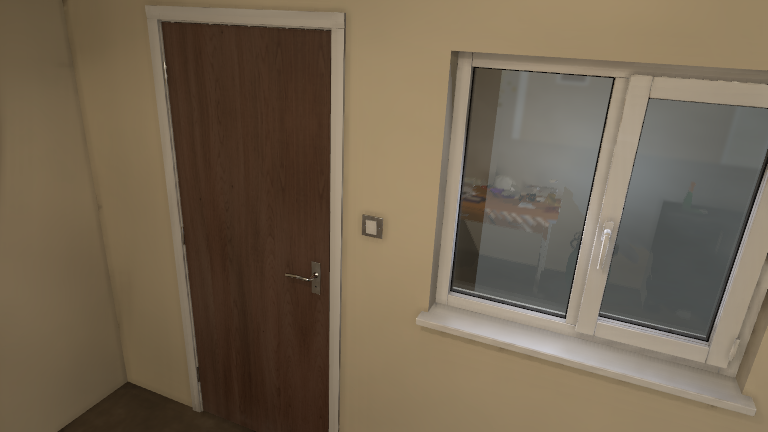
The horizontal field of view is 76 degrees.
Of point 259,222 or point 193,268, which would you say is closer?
point 259,222

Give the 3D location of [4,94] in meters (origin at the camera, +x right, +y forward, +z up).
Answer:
(-1.557, 2.026, 0.498)

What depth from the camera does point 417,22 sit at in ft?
5.229

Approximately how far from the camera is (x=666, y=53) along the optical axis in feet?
4.444

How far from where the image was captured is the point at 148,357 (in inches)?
108.21

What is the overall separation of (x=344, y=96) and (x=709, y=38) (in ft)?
3.635

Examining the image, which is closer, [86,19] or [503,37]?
[503,37]

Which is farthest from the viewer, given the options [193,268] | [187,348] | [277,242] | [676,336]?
[187,348]

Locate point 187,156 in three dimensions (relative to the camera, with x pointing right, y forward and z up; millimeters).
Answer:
(-863, 2169, 261)

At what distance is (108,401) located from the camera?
2745 mm

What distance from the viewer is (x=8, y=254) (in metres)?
2.154

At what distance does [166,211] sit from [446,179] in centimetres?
135.8

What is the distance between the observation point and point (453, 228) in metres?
1.864

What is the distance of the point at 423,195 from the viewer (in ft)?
5.829

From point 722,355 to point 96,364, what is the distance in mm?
2890

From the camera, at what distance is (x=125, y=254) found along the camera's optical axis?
2.546m

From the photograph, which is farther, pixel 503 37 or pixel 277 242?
pixel 277 242

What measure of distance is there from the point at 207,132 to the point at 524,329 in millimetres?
1506

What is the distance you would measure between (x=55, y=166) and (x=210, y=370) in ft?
4.053

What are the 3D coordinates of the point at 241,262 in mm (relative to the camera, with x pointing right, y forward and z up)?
(-646, 2241, -211)

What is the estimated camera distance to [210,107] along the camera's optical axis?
203.5 centimetres

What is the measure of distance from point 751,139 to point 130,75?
325.6 centimetres

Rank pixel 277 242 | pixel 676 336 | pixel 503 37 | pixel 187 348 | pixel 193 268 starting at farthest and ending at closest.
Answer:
pixel 187 348, pixel 193 268, pixel 277 242, pixel 676 336, pixel 503 37
